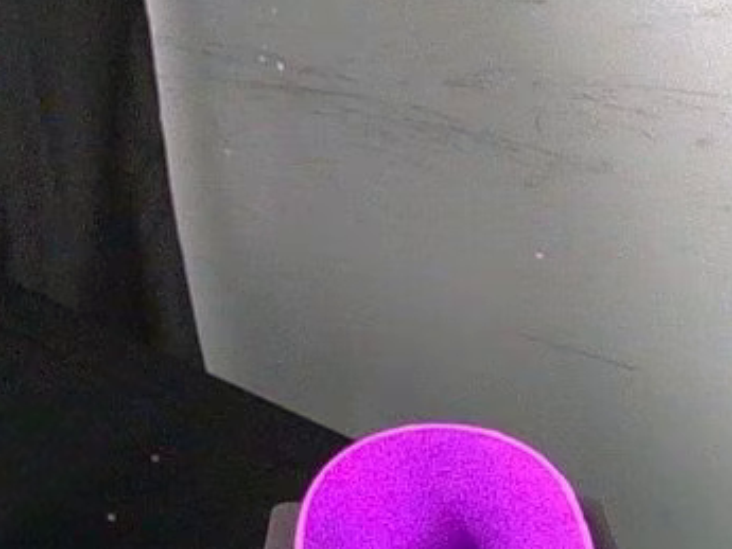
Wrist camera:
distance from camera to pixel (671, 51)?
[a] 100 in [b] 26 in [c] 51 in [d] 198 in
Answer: [b] 26 in
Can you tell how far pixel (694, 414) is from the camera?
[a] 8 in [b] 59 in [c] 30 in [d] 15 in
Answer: [c] 30 in
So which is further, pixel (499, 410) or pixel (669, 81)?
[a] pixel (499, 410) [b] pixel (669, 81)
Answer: [a] pixel (499, 410)
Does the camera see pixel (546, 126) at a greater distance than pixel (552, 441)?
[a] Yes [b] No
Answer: [b] No
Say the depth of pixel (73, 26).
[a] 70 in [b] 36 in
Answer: [b] 36 in
